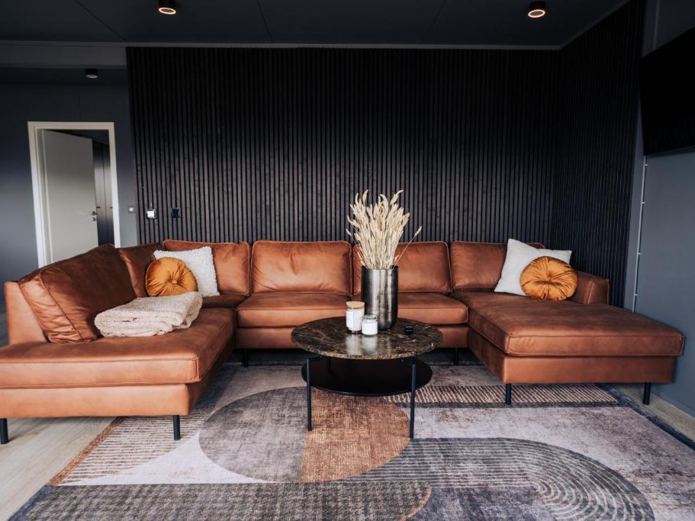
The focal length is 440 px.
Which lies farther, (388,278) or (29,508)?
(388,278)

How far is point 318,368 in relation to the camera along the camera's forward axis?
259 centimetres

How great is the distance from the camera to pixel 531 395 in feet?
9.05

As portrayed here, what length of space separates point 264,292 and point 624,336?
2.59 metres

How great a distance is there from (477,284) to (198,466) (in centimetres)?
268

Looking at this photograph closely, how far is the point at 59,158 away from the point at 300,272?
4119 mm

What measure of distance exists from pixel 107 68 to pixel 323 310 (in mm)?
3274

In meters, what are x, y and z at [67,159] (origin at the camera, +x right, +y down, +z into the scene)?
(-3.72, -1.35, 5.79)

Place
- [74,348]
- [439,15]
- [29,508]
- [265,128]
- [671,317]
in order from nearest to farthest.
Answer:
1. [29,508]
2. [74,348]
3. [671,317]
4. [439,15]
5. [265,128]

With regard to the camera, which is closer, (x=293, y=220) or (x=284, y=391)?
(x=284, y=391)

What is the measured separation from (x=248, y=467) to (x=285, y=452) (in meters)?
0.19

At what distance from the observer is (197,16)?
347cm

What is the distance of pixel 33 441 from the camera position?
2.19 m

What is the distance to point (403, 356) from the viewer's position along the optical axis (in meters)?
2.06

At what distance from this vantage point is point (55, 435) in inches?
88.8

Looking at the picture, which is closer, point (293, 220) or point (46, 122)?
point (293, 220)

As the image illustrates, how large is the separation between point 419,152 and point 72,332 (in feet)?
10.5

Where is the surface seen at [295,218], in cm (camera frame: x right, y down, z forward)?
(-50, -41, 424)

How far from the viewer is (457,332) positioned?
3.28 m

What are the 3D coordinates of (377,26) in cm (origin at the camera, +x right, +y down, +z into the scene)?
(25, -195, 365)

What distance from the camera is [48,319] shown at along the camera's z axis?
88.6 inches

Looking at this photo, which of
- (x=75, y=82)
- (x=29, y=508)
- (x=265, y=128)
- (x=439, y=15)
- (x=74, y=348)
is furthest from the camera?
(x=75, y=82)

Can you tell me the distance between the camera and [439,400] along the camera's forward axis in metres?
2.67
